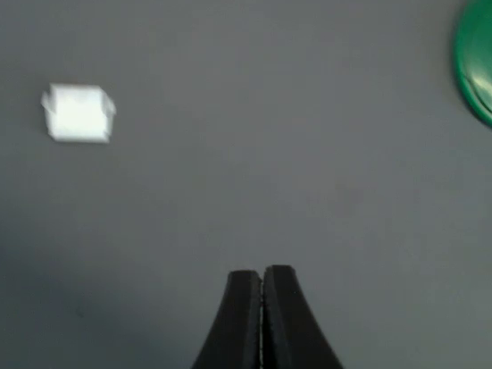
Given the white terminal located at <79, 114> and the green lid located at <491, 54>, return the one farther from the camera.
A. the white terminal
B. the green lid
B
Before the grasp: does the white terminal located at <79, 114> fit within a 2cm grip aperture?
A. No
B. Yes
A
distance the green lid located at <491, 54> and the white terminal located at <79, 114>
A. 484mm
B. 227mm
B
